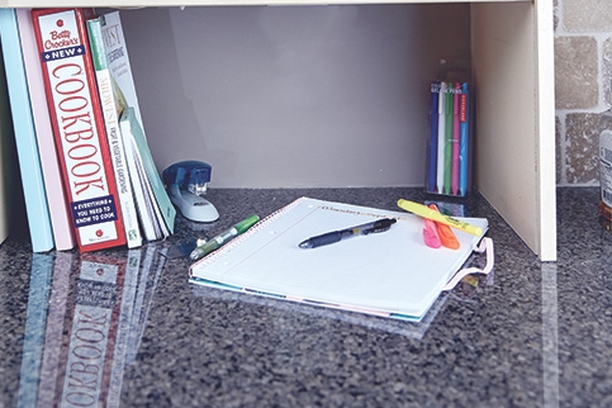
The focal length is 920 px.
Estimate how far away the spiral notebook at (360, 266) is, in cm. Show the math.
Edge pixels: (226, 243), (488, 274)
Physical span parallel to the image plane: about 27.6 cm
Span in pixels = sqrt((488 - 226)^2 + (274 - 243)^2) = 264 px
Distance from the camera = focal length * physical span / span in pixels = 920 * 27.6 / 264 = 96.2 cm
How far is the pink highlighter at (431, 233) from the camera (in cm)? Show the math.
Edge pixels: (426, 219), (433, 248)
Physical span parallel to the image plane: about 3.4 cm
Span in pixels = sqrt((433 - 426)^2 + (248 - 219)^2) = 30 px
Distance from the camera = focal length * physical span / span in pixels = 920 * 3.4 / 30 = 104.3 cm
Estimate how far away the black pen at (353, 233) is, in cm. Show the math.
Edge pixels: (298, 246), (396, 221)
Physical span parallel to the image plane: about 11.6 cm
Span in pixels = sqrt((396 - 298)^2 + (246 - 221)^2) = 101 px
Distance from the camera = focal length * physical span / span in pixels = 920 * 11.6 / 101 = 105.7 cm
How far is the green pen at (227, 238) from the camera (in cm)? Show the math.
Edge pixels: (189, 258), (259, 217)
Physical span parallel to the image plane: about 9.4 cm
Span in pixels = sqrt((259 - 189)^2 + (258 - 217)^2) = 81 px
Distance from the camera = focal length * physical span / span in pixels = 920 * 9.4 / 81 = 106.8 cm
